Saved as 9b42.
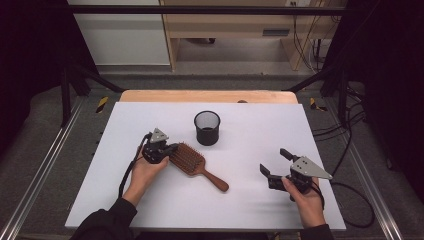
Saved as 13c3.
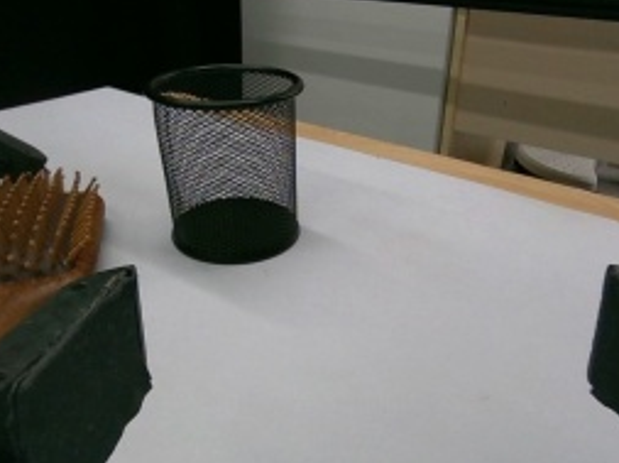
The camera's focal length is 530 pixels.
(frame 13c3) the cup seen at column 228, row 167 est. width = 8 centimetres
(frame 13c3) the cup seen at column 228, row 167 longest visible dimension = 13 centimetres
